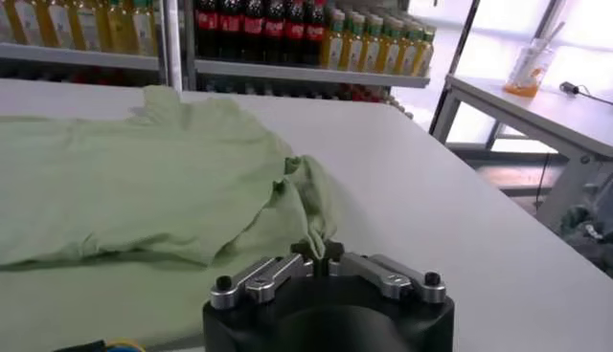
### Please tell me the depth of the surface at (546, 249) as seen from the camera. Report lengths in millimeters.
329 mm

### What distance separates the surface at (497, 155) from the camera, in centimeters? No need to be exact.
248 cm

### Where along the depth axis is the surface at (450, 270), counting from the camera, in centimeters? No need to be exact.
28 cm

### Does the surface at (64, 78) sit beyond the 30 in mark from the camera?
Yes

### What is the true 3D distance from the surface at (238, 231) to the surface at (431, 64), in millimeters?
1903 mm

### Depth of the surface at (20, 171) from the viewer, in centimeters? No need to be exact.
31 cm

